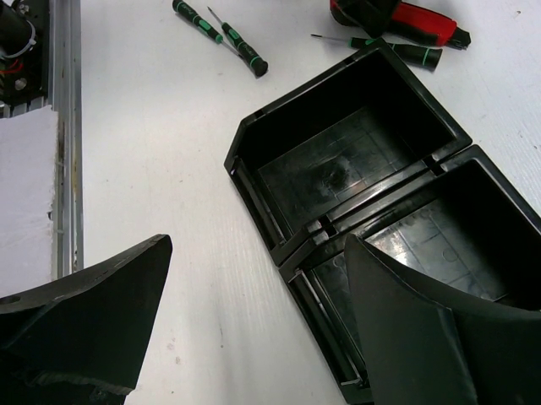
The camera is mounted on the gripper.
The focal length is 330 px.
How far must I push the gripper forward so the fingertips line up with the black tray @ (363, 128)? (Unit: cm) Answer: It's 20.0cm.
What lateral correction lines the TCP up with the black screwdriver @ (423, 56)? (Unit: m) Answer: 0.162m right.
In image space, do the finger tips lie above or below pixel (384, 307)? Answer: The finger tips appear above pixel (384, 307) in the shot.
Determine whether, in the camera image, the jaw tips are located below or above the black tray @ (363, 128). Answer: The jaw tips appear below the black tray @ (363, 128) in the camera image.
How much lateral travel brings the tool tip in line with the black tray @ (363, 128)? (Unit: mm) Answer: 102mm right, more or less.
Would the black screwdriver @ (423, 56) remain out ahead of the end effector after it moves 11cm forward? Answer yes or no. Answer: yes
